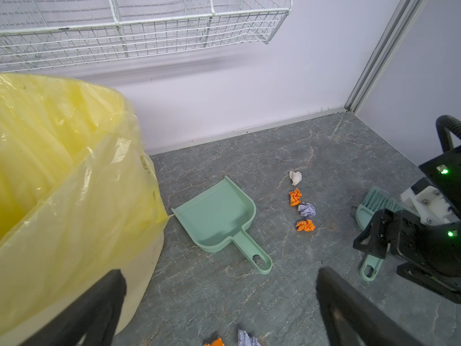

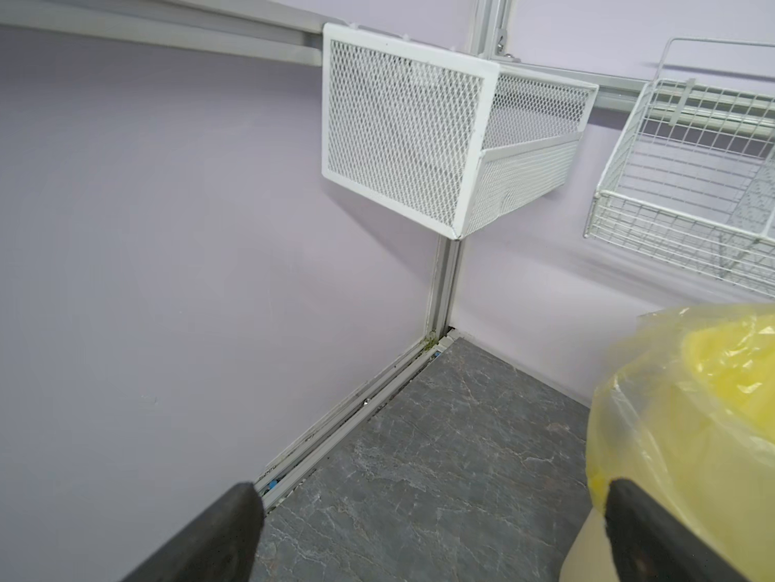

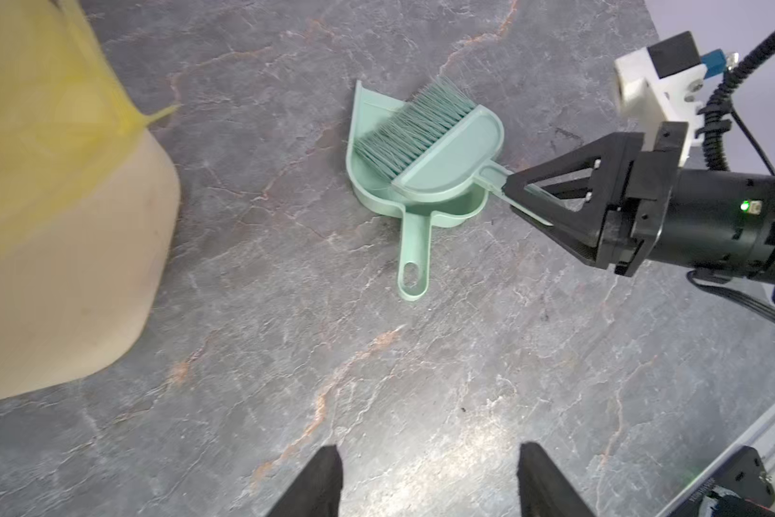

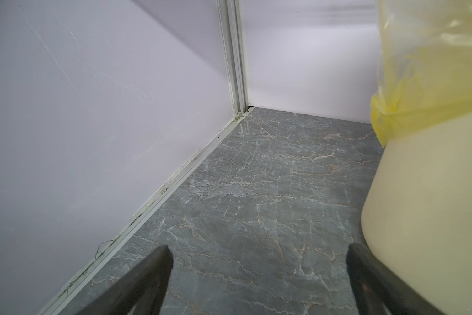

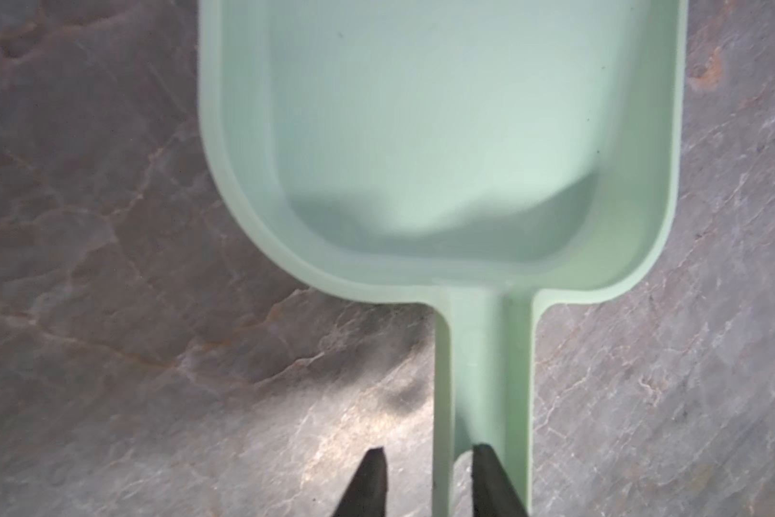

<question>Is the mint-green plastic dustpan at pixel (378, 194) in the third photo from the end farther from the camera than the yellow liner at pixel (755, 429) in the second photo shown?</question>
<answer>Yes.</answer>
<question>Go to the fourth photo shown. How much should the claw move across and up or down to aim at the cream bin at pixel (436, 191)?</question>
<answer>Right by 0.116 metres, then up by 0.018 metres.</answer>
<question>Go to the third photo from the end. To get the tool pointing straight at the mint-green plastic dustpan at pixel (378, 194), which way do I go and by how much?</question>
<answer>Left by 0.038 metres, then up by 0.022 metres.</answer>
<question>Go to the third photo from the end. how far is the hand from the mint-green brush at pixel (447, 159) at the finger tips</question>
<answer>~0.263 metres.</answer>
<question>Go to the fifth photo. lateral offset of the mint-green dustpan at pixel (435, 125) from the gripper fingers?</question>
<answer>Right by 0.006 metres.</answer>
